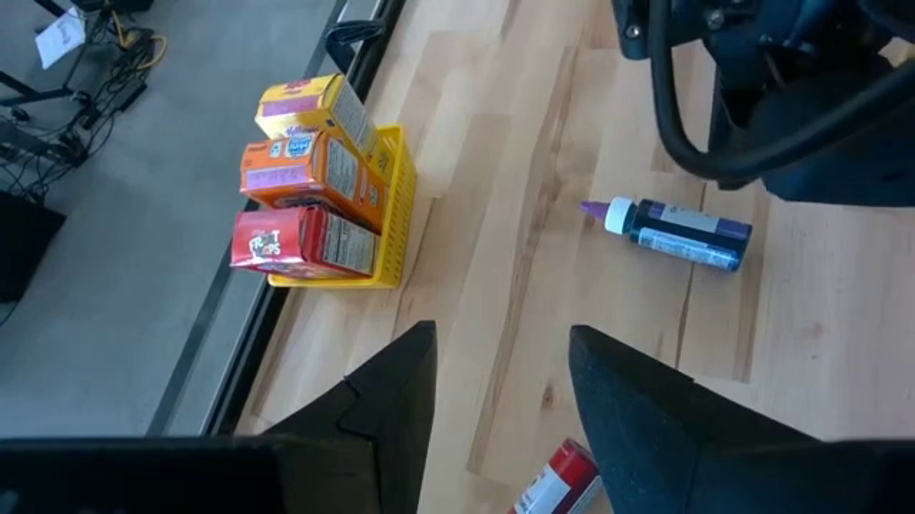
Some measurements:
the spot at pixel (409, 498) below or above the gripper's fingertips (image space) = below
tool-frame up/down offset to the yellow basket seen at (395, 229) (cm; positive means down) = 6
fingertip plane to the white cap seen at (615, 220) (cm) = 24
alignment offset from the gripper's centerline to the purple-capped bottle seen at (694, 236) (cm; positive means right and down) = (15, 4)
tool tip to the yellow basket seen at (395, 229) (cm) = 31
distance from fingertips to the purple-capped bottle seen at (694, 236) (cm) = 26
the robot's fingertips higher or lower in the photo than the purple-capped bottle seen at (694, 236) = lower
